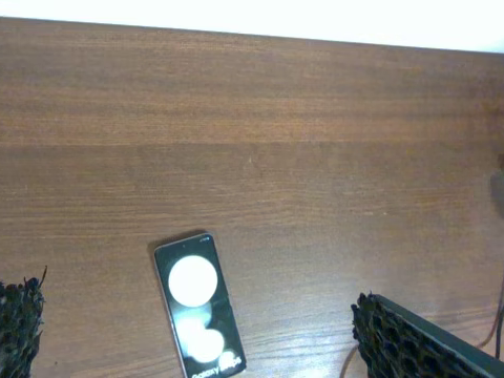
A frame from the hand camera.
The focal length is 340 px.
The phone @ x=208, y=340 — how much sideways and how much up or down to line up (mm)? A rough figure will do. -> 4 mm to the right; 252 mm down.
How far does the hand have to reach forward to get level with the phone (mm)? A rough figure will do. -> Approx. 201 mm.
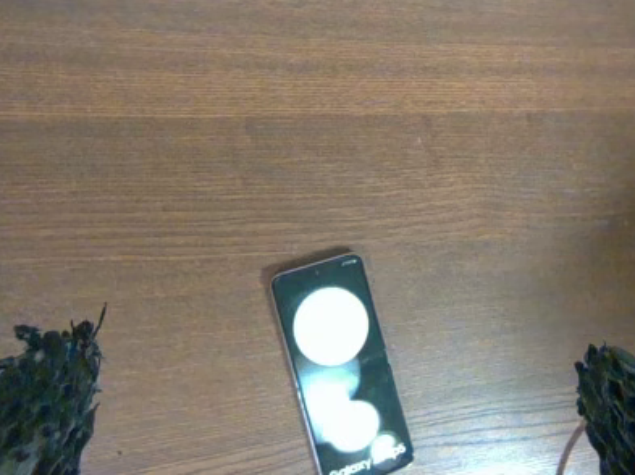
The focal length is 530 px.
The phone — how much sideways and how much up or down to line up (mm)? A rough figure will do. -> 1 mm to the right; 243 mm down.
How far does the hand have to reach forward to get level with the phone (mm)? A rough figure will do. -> Approx. 205 mm.
